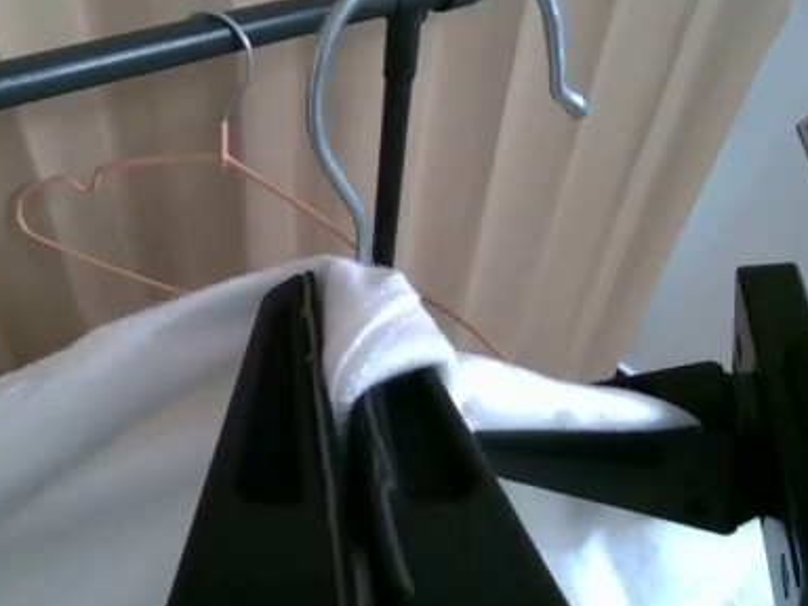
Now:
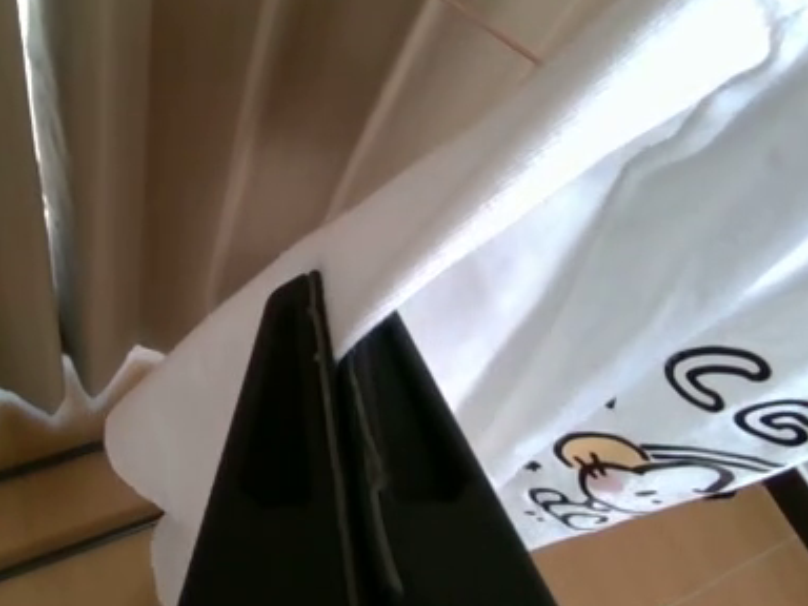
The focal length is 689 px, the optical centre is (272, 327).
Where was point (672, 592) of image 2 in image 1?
out of view
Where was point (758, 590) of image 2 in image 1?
out of view
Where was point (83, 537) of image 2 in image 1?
out of view
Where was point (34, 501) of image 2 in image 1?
out of view
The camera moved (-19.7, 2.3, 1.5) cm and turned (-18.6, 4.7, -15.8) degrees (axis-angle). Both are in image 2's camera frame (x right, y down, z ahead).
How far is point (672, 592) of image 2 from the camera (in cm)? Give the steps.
Match in image 1: out of view, so can't triangulate
Depth ≈ 133.6 cm
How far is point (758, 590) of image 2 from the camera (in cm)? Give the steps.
Match in image 1: out of view, so can't triangulate
Depth ≈ 137.8 cm
